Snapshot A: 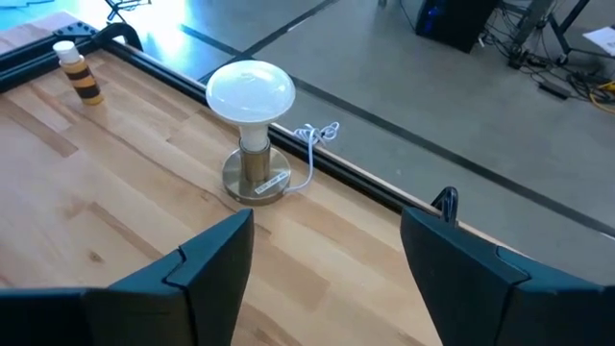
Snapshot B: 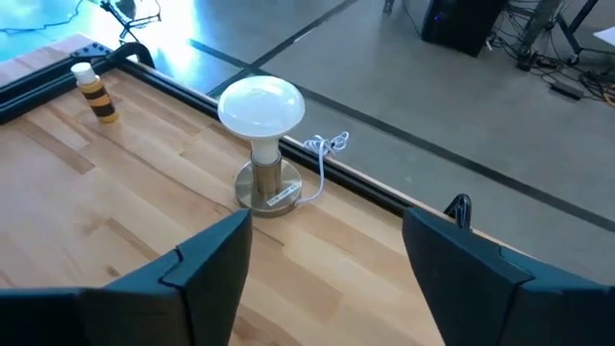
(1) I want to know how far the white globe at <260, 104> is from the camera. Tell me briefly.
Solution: Roughly 1.1 ft.
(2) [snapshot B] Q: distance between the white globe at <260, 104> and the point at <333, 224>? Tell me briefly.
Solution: My estimate is 0.7 ft.
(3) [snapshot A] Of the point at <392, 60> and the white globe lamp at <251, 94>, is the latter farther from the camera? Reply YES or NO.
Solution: NO
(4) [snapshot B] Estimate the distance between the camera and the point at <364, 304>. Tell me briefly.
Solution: Its depth is about 1.2 ft.
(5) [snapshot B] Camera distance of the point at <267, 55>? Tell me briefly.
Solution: 7.4 ft.
